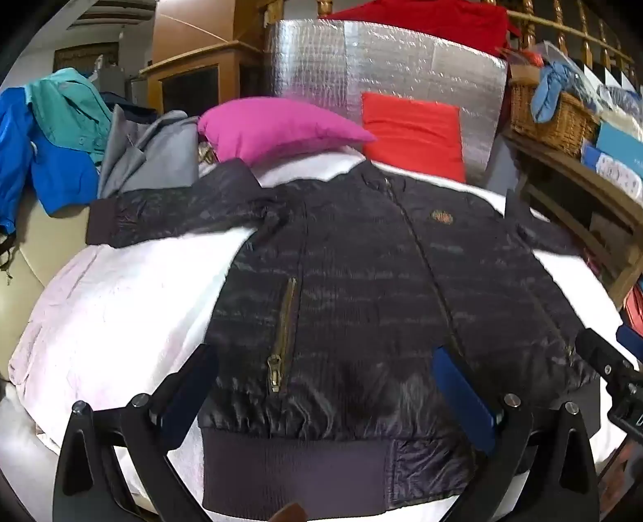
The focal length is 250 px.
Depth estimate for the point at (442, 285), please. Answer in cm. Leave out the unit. 22.8
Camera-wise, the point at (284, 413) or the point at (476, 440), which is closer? point at (476, 440)
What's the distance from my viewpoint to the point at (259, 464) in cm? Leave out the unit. 12.1
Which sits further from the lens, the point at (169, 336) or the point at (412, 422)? point at (169, 336)
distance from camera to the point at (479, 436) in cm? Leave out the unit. 5.5
